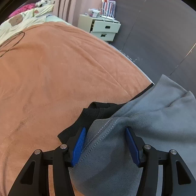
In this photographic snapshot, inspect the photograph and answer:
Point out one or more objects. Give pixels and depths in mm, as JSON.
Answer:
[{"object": "black knit garment", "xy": [87, 119], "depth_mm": 133}, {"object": "rust-orange plush bed cover", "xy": [51, 83], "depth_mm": 176}]

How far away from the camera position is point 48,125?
133 millimetres

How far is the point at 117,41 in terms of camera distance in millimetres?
1103

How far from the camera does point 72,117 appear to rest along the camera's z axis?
0.15 metres

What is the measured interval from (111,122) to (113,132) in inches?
0.55

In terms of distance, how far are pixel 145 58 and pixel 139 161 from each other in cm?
112.7

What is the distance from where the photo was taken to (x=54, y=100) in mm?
160

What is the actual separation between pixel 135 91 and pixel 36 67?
0.26 metres

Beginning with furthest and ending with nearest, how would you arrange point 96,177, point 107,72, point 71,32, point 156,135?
point 71,32 → point 107,72 → point 156,135 → point 96,177

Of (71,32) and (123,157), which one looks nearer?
(123,157)

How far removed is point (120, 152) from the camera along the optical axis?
0.311 ft

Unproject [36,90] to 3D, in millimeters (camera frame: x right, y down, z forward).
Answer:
(-128, -18, 161)

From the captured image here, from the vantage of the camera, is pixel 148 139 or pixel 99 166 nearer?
pixel 99 166

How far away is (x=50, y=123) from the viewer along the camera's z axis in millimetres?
136

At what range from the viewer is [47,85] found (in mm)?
172

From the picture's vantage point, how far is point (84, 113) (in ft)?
0.45

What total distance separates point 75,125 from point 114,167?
0.262 ft

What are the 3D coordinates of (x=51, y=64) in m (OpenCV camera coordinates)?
(-0.115, -0.085, 0.198)
